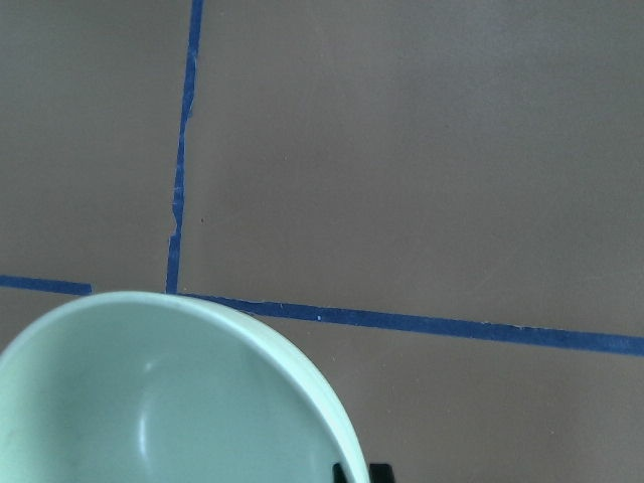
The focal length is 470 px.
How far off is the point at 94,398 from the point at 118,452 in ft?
0.08

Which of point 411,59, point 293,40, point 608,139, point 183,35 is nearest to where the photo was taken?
point 608,139

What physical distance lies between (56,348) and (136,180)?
0.644 feet

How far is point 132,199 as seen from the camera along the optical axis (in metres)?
0.35

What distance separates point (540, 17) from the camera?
0.27 metres

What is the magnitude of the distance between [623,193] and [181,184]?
0.28 metres

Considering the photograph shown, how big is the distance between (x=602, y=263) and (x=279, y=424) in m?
0.19

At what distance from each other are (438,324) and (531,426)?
0.07 meters

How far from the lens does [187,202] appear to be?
33.7 cm

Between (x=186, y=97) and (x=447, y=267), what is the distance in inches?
8.77

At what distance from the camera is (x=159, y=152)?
34.8 cm

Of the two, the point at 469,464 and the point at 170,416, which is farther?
the point at 469,464

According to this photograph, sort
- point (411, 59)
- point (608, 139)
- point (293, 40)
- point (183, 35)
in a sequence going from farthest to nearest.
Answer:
point (183, 35) → point (293, 40) → point (411, 59) → point (608, 139)

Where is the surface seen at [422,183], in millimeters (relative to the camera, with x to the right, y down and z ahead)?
(61, -35, 286)

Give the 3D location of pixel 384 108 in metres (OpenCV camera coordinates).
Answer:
(0.039, -0.084, 0.296)

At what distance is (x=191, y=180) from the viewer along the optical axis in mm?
337

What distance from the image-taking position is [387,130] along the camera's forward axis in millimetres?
295

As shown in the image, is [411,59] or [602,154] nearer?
[602,154]

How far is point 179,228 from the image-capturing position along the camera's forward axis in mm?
338

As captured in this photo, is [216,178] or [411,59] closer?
[411,59]

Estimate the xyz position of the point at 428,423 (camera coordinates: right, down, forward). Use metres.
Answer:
(0.062, 0.109, 0.277)

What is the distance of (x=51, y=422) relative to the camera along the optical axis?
18.3 centimetres

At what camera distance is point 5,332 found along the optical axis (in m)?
0.38
